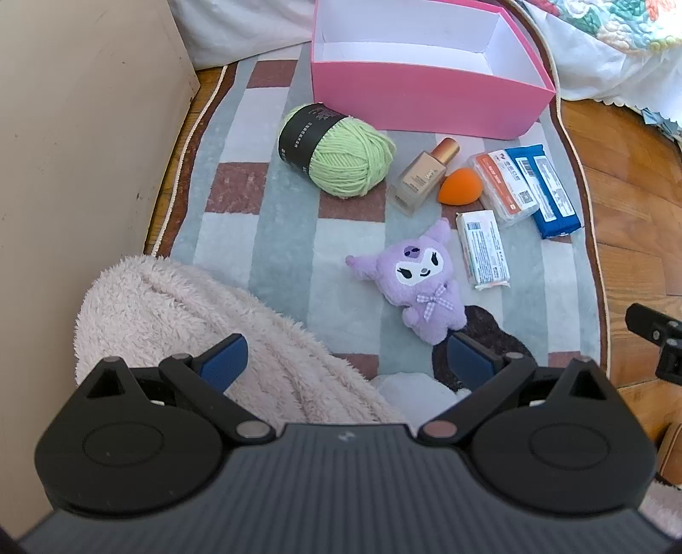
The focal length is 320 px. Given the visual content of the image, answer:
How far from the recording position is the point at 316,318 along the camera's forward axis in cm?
30.7

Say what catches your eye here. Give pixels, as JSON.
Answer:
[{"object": "fluffy blanket", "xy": [192, 323]}]

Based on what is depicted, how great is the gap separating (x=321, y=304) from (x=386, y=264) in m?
0.075

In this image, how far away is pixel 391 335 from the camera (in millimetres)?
304

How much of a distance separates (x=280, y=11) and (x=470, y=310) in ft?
1.613

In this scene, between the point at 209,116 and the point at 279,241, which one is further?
the point at 209,116

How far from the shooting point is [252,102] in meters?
0.376

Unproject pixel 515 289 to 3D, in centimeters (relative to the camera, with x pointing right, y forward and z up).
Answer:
(19.1, 32.1, -2.9)

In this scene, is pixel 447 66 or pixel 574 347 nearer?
pixel 574 347

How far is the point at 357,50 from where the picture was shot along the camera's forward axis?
16.19 inches

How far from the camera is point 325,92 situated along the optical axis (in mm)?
318

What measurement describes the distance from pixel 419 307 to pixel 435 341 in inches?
1.52

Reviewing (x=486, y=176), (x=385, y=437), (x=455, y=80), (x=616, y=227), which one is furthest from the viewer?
(x=616, y=227)

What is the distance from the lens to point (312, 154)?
300 mm

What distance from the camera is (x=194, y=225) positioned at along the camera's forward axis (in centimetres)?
32.7

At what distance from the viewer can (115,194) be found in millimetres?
264

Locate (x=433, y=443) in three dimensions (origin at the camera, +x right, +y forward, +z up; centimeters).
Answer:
(1.8, 5.6, -3.7)

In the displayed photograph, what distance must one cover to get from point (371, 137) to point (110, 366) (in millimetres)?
286
